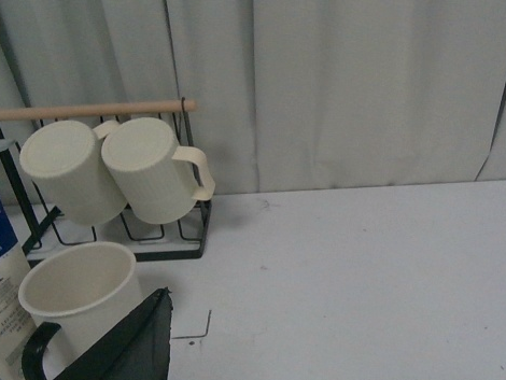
Query: Tell me the sideways distance I'd have to cover to line up with the cup at (146, 162). Answer in mm. A rough figure will do. Answer in JSON. Count right as positive.
Result: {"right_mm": -154}
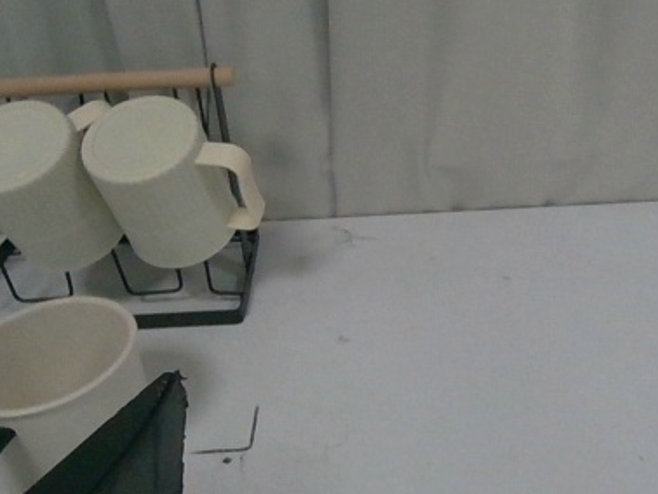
Query: Tell me the sideways distance I'd have to cover to line up with the small white mug at (51, 369). Answer in mm. A rough figure will do. Answer in JSON. Use signs: + is right.
Result: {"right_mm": -214}
